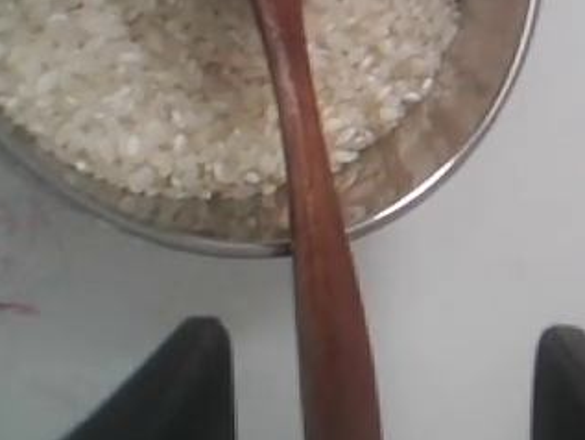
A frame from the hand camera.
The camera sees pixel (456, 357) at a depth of 28 cm.
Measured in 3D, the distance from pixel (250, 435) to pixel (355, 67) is 10 cm.
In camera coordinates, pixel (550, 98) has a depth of 30 cm.
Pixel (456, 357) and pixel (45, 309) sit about 13 cm from each other.
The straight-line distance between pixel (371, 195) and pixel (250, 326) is 7 cm.
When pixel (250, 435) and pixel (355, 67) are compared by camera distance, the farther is pixel (250, 435).
